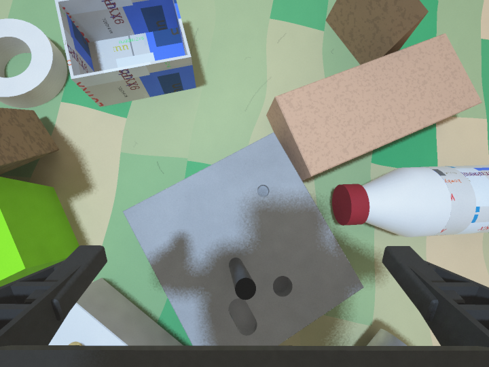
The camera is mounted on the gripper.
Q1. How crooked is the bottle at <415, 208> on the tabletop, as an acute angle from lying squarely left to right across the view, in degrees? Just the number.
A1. 3

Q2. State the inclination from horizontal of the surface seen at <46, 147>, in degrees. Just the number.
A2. 90

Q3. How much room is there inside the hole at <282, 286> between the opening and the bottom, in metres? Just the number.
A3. 0.01

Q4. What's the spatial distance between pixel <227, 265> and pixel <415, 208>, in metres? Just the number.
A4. 0.13

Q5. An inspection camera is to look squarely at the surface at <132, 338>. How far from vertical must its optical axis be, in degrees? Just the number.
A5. 90

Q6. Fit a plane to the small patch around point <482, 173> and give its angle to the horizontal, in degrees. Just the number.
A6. 41

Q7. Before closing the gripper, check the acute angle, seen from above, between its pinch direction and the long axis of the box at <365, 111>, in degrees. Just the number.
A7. 24

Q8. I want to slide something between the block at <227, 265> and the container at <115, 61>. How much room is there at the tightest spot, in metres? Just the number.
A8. 0.07

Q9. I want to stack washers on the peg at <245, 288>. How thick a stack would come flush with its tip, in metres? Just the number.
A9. 0.06

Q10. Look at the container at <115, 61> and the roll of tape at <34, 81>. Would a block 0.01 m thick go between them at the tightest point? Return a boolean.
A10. true

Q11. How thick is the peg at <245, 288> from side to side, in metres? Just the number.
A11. 0.01

